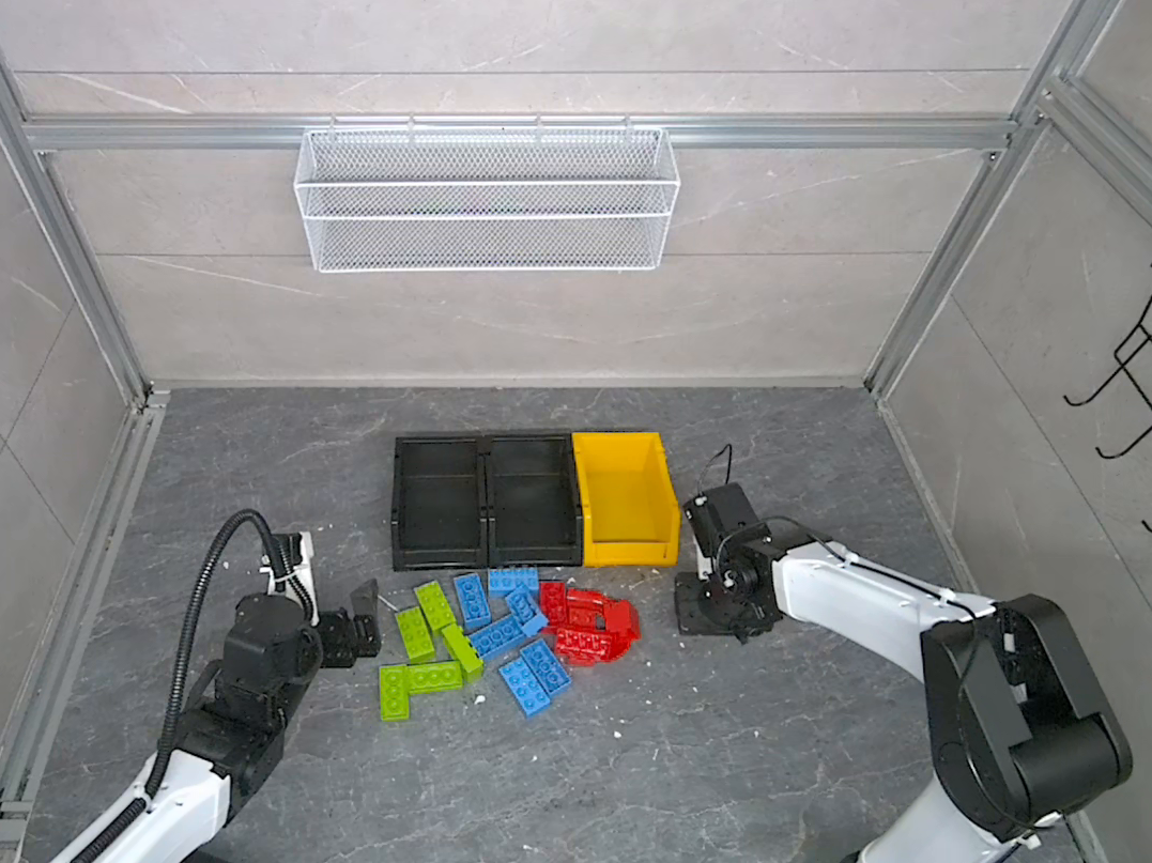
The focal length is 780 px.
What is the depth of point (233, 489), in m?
1.105
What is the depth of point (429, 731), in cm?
88.4
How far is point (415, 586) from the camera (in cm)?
99.2
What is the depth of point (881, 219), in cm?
104.9
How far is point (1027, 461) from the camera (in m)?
0.959
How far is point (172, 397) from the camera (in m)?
1.238
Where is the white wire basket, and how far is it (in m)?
(615, 210), 0.957 m
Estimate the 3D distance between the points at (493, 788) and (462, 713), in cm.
9.0
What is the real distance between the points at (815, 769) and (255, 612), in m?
0.638
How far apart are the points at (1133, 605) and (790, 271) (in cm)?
56.4
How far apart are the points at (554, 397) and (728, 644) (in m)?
0.457
